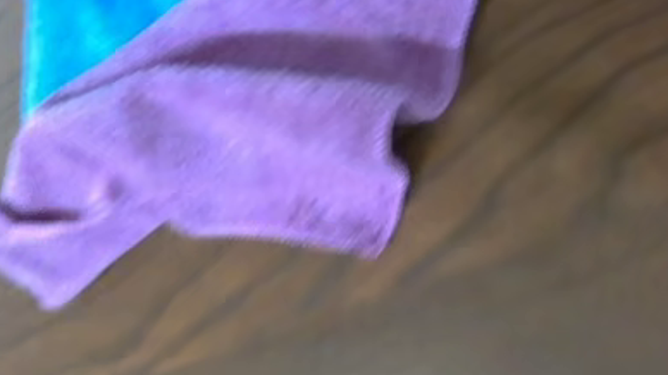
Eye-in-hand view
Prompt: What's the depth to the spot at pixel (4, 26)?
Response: 0.393 meters

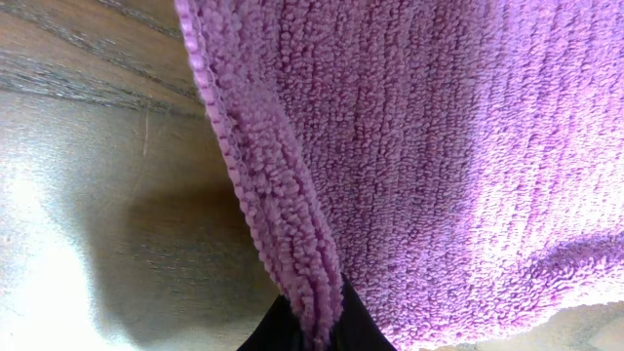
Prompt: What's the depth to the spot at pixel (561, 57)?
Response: 0.100 meters

